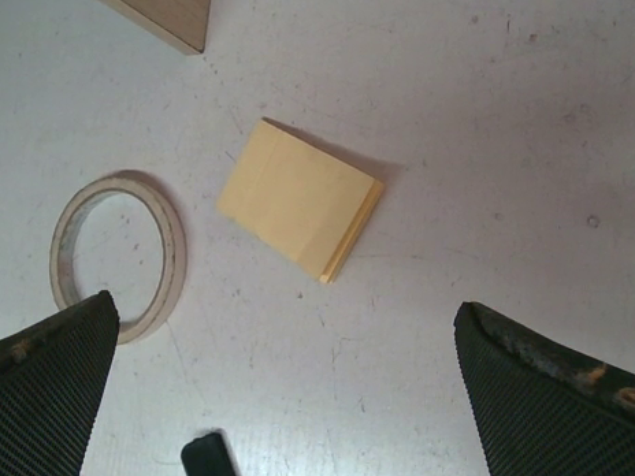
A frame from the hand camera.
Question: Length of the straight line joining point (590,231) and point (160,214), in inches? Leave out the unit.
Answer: 7.8

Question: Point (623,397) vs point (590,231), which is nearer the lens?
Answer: point (623,397)

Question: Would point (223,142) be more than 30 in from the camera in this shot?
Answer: no

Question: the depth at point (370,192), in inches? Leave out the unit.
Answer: 9.2

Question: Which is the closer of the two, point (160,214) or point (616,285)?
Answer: point (616,285)

